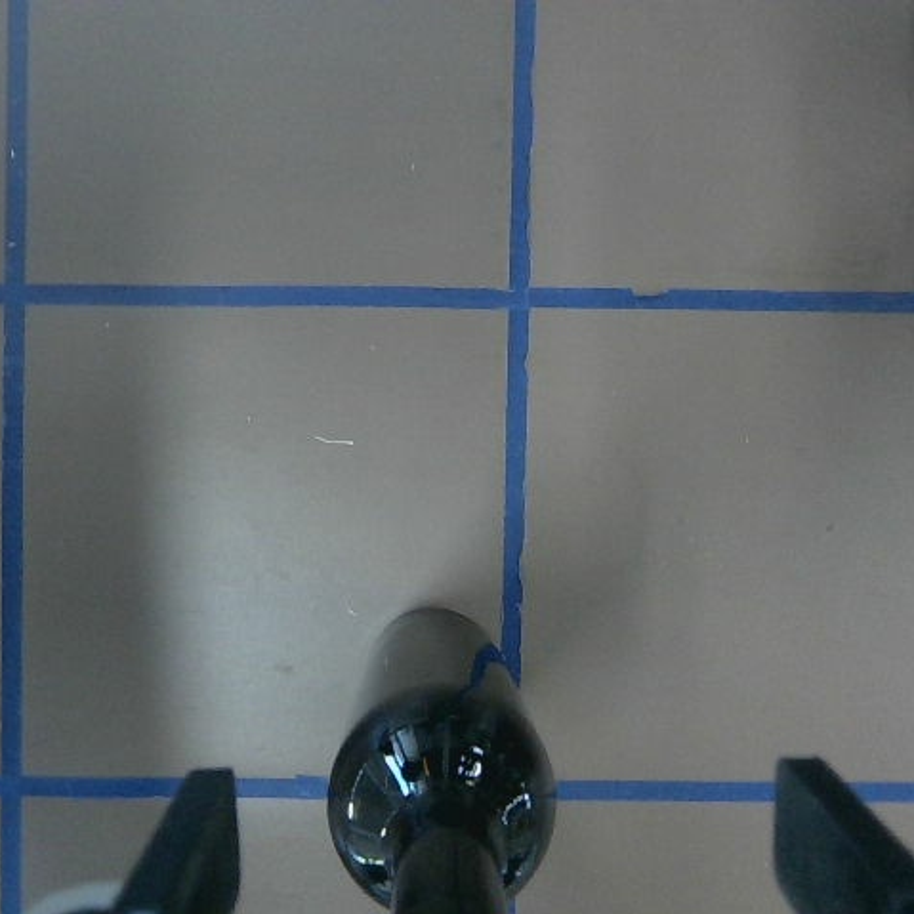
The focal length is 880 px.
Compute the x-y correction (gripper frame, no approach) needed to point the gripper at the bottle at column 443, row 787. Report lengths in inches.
0.4 inches left, 1.8 inches down.
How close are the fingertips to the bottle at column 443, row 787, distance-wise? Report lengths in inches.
~4.0 inches.
